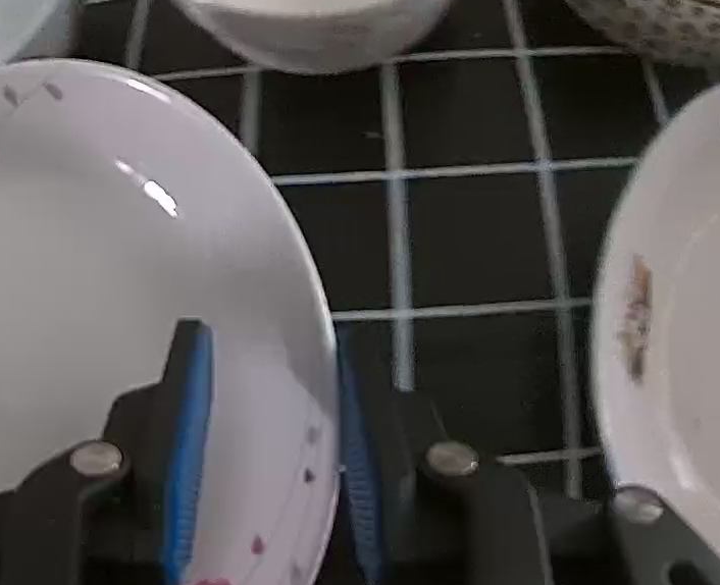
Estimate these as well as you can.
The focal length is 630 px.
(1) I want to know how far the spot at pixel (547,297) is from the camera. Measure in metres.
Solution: That's 0.195 m.
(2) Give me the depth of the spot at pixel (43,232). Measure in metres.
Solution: About 0.160 m.
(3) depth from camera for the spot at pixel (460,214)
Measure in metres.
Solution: I'd say 0.203 m.
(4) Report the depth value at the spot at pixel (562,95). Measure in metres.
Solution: The depth is 0.213 m.
